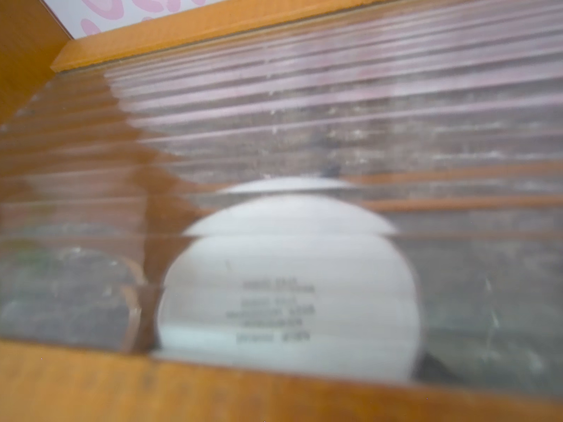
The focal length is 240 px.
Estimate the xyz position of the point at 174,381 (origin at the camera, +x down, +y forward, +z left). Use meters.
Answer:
(0.050, 0.075, 0.033)

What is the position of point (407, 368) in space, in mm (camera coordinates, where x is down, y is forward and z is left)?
(47, 75, -41)

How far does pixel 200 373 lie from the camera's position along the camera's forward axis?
3.23 inches

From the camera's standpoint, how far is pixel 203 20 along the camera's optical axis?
0.389m

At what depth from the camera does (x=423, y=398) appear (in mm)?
67

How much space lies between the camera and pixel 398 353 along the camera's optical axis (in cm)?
8.1

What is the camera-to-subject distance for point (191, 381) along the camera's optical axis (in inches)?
3.32

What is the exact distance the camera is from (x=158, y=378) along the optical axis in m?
0.069

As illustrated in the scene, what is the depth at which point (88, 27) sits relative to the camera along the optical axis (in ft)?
1.311

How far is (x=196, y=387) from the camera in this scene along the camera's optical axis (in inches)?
3.32

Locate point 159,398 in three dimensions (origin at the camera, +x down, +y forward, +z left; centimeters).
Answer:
(4.9, 6.7, 3.4)

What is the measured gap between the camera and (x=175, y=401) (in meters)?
0.082

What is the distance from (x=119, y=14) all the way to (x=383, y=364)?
54.4 cm

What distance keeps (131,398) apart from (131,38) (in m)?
0.507
